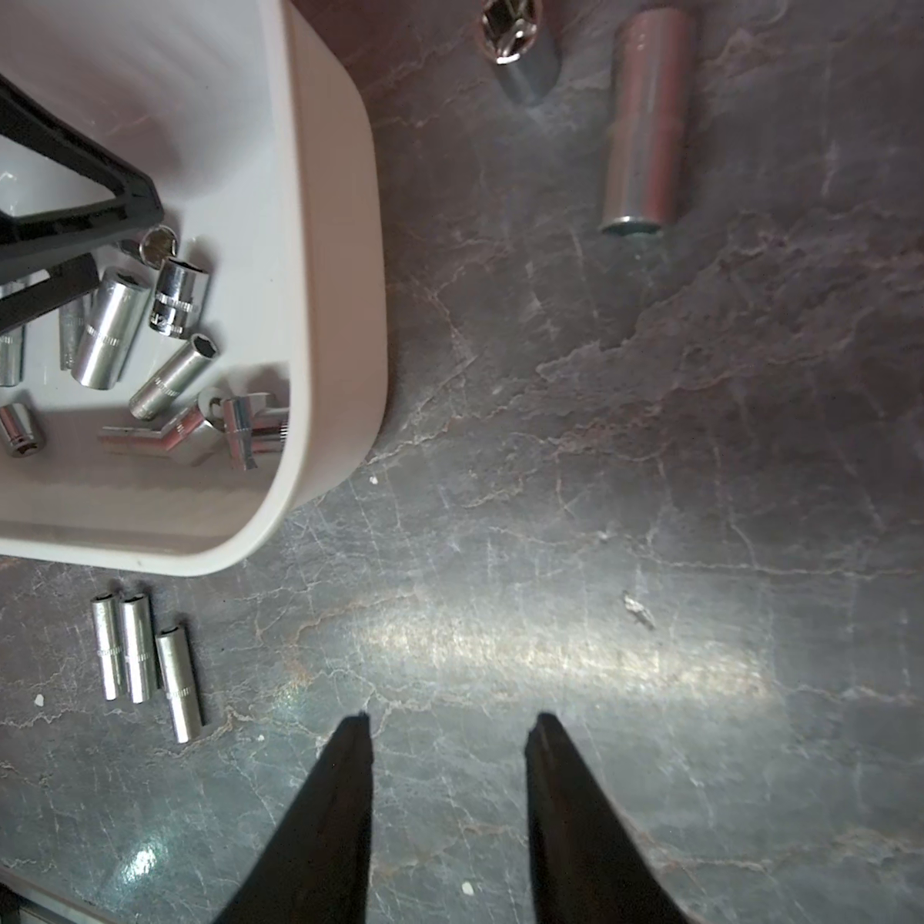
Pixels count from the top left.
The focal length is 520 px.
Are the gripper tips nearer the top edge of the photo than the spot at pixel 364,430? no
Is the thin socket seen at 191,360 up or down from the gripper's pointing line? up
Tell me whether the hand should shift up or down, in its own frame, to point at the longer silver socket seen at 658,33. up
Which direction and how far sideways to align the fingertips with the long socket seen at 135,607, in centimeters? 14.5 cm left
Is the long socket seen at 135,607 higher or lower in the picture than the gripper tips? higher
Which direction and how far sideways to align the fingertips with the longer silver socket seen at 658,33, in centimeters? 5.2 cm right
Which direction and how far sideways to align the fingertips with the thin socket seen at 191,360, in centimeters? 10.2 cm left
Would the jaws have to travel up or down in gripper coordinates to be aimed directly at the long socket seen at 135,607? down
